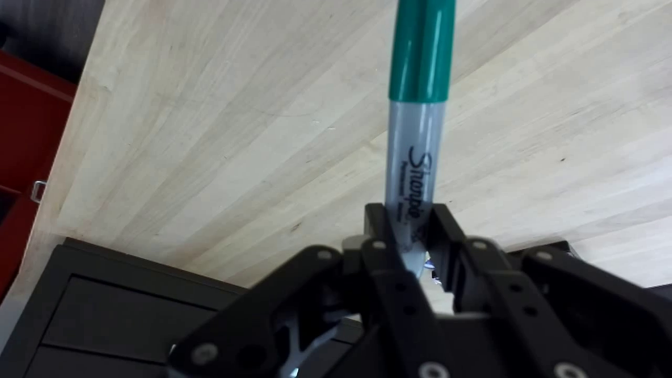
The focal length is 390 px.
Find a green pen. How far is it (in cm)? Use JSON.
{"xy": [426, 16], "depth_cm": 12.6}
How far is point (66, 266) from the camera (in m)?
0.644
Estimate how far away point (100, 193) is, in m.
0.501
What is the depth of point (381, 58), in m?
0.291
